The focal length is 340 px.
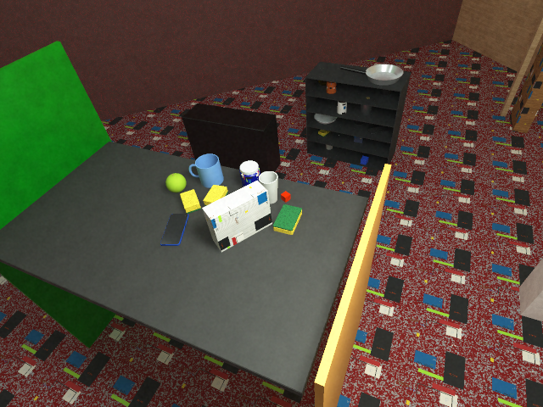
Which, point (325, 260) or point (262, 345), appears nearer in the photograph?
point (262, 345)

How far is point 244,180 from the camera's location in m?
1.261

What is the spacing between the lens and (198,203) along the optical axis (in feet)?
4.065

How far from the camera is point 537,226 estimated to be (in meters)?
2.118

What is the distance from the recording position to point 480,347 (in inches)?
65.17

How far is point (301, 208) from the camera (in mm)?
1178

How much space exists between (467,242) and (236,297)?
170.8 centimetres

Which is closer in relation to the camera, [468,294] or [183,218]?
[183,218]

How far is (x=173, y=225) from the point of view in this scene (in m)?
1.206

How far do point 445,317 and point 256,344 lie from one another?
131.4cm

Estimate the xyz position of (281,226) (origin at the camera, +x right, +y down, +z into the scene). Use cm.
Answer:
(3.2, 7.7, 112.7)

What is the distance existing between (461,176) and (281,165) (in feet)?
4.412

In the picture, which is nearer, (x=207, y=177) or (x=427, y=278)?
(x=207, y=177)

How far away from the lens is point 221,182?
134.8cm

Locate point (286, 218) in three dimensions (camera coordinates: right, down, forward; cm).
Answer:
(5.0, 5.0, 115.2)

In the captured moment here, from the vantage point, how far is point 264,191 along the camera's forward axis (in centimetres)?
106.3

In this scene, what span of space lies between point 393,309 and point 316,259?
1.013 meters
